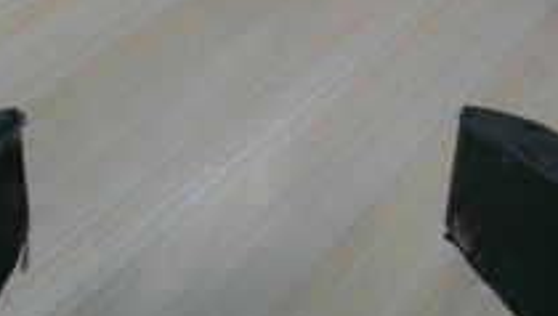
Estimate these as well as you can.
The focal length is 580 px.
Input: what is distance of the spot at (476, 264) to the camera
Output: about 102 mm
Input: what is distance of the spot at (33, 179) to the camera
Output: about 136 mm
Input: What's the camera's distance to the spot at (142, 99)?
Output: about 153 mm
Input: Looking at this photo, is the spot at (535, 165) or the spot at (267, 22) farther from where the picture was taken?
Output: the spot at (267, 22)
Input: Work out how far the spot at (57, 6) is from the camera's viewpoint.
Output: about 164 mm
